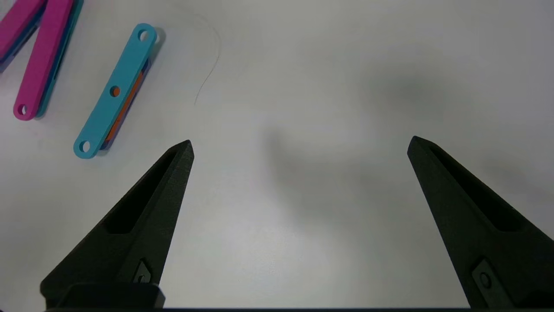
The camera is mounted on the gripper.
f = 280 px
How far off is the spot at pixel (447, 72) from whoever took this picture? Use a full sentence.
The spot at pixel (447, 72) has a depth from the camera of 0.198 metres.
Distance of the spot at pixel (375, 290) from camera < 0.09 metres?
No
Is the spot at pixel (370, 251) or is the spot at pixel (462, 192) the farther one from the camera? Use a full sentence.
Between the spot at pixel (462, 192) and the spot at pixel (370, 251), the one that lies farther from the camera is the spot at pixel (370, 251).
Determine whether the spot at pixel (535, 186) is positioned at a distance of less than 0.07 metres from the camera.
No
The spot at pixel (372, 132): less than 0.4 metres from camera?
Yes
Let me know the depth of the spot at pixel (511, 38). Use a full sentence.
From where the picture was taken, the spot at pixel (511, 38) is about 0.193 metres away.
Calculate the distance from the spot at pixel (370, 251) to the spot at pixel (372, 132). Use a full sentence.
In the real scene, the spot at pixel (370, 251) and the spot at pixel (372, 132) are separated by 0.084 metres, point to point.
The spot at pixel (511, 38) and the spot at pixel (535, 186): distance? Use a full sentence.
A string stretched from the spot at pixel (511, 38) to the spot at pixel (535, 186) would measure 0.102 metres.
